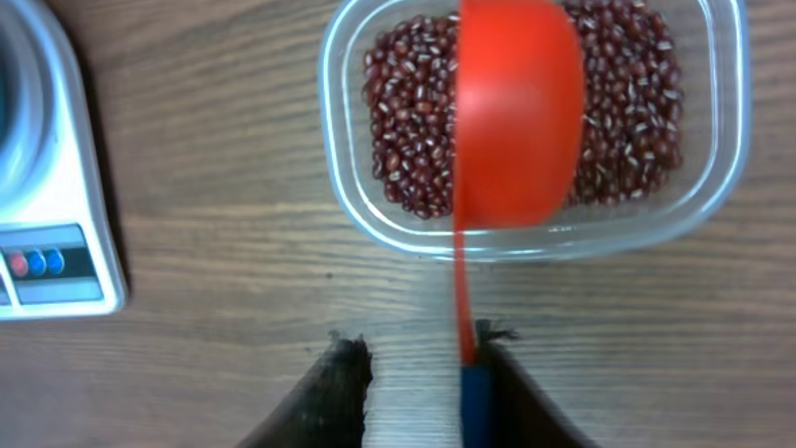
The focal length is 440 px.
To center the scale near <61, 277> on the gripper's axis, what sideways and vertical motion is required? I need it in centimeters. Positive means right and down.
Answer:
[-23.7, 8.8]
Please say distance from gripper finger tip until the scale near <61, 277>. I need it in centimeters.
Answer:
30.0
